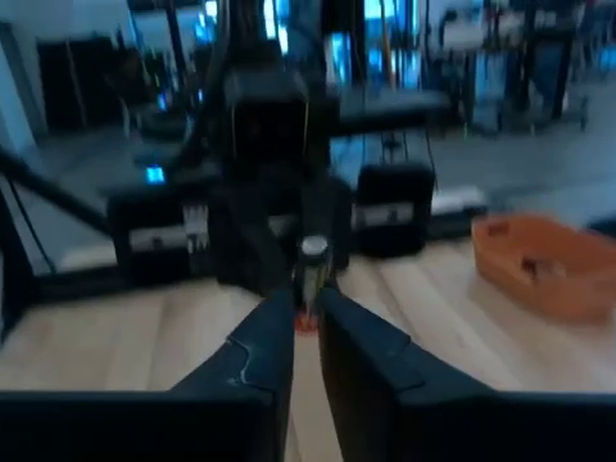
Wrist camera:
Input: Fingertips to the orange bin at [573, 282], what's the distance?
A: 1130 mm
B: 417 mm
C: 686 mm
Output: B
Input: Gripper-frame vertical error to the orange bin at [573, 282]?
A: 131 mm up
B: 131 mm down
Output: B
